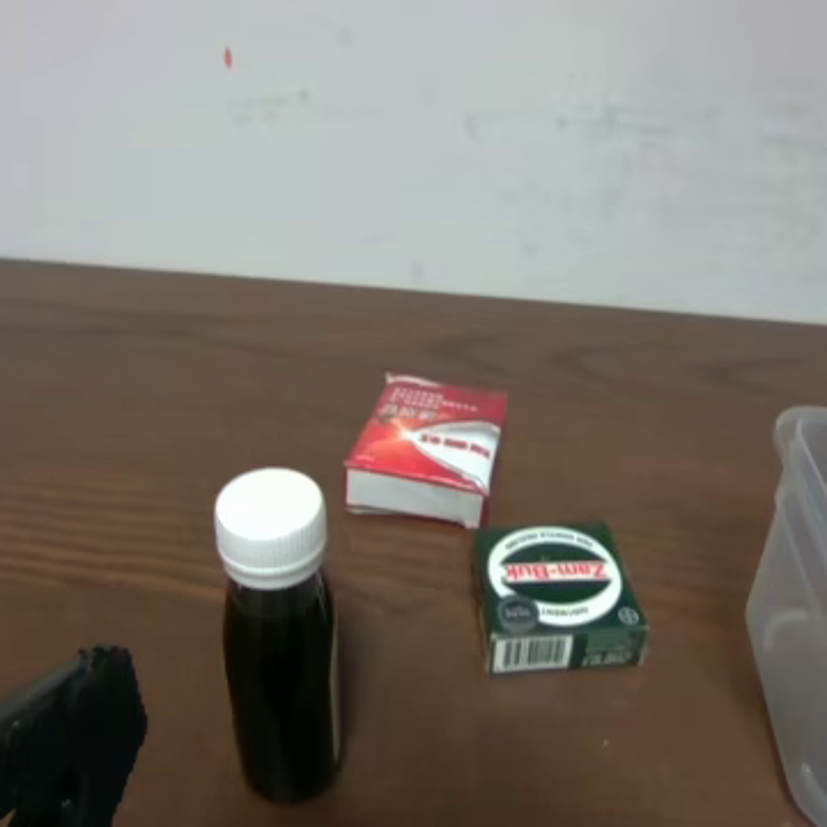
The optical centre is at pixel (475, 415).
**What is the camera-relative position of the bottle, in inches, with the axes x forward, y left, z up?**
[8.2, 2.2, -2.4]

